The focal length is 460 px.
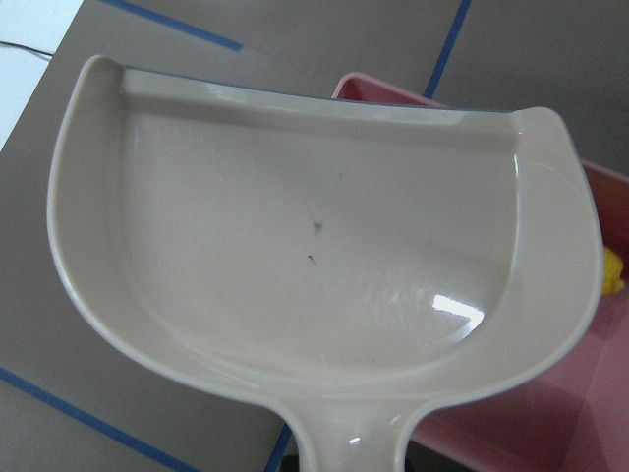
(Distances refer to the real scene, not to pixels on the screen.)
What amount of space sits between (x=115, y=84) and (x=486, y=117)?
190 mm

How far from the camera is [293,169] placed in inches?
9.04

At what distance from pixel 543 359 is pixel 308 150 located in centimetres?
14.0

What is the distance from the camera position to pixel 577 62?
0.466m

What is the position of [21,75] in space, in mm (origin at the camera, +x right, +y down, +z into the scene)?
(-328, -182, 508)

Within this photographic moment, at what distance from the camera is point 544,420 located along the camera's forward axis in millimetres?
410

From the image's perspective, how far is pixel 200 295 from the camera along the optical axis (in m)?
0.204

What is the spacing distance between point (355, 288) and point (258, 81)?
0.338m

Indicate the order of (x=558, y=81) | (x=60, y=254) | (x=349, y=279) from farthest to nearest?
(x=558, y=81), (x=349, y=279), (x=60, y=254)

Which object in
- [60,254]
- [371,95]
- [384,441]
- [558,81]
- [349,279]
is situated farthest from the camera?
[558,81]

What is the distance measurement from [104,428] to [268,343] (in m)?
0.330

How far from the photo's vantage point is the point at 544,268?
0.700ft

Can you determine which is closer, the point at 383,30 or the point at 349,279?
the point at 349,279

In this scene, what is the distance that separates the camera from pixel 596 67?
464 mm

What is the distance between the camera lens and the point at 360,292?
214 millimetres

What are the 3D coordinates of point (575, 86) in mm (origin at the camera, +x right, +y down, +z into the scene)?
(264, -155, 462)

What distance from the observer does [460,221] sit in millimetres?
231

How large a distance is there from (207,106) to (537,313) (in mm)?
183

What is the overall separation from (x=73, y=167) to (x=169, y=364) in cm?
10.0

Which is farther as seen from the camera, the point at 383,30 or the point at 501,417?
the point at 383,30

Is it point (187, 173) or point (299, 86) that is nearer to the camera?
point (187, 173)

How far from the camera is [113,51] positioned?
0.500m

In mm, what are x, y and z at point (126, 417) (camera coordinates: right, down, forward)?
(-181, 172, 439)
